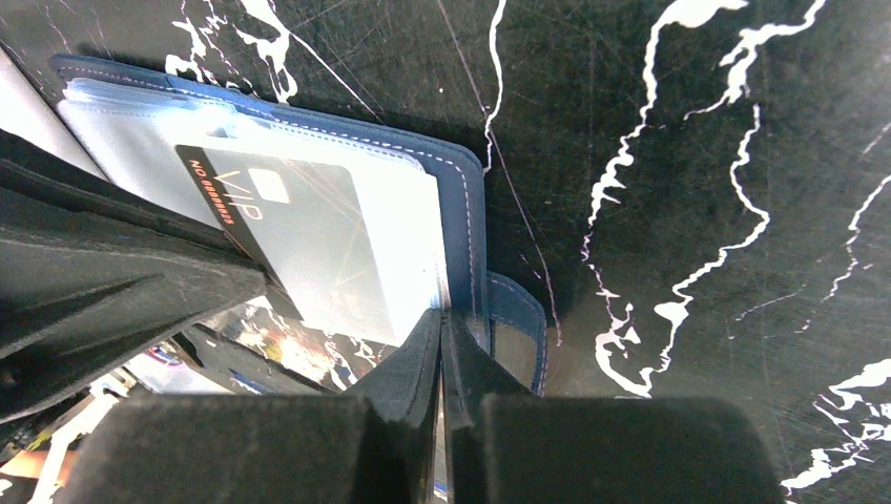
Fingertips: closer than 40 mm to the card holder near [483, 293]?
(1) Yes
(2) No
(1)
